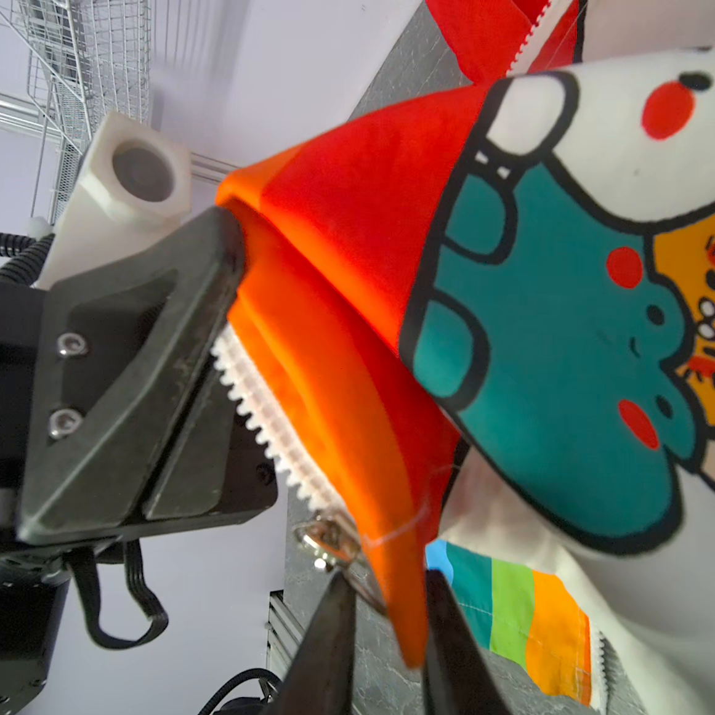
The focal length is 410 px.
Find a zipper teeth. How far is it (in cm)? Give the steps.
Pixel: (250, 391)
Edges: (215, 340), (324, 510)
Size in pixels = sqrt((324 - 215)^2 + (510 - 340)^2) = 202 px
Actual size ≈ 4.0 cm
Distance from the camera = focal length * actual size / size in pixels = 410 * 4.0 / 202 = 8.1 cm
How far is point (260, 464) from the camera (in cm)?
14.6
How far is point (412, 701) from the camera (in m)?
0.06
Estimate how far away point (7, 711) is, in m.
0.17
